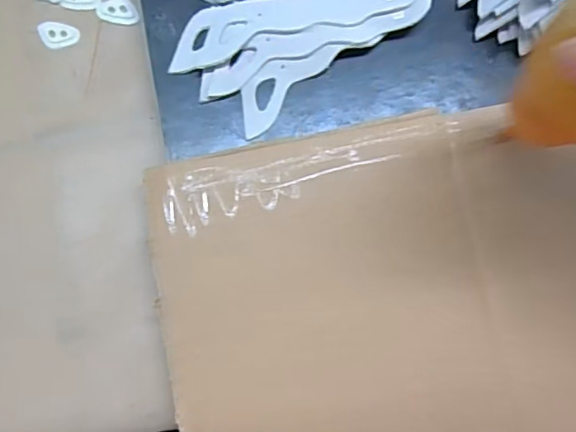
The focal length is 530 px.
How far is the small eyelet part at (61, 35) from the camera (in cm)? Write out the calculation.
Endpoints: (37, 33), (80, 36)
True size ~ 2.6 cm
Size in the image = sqrt((80 - 37)**2 + (36 - 33)**2) = 43 px
Distance = focal length * true size / size in the image = 530 * 2.6 / 43 = 32.0 cm
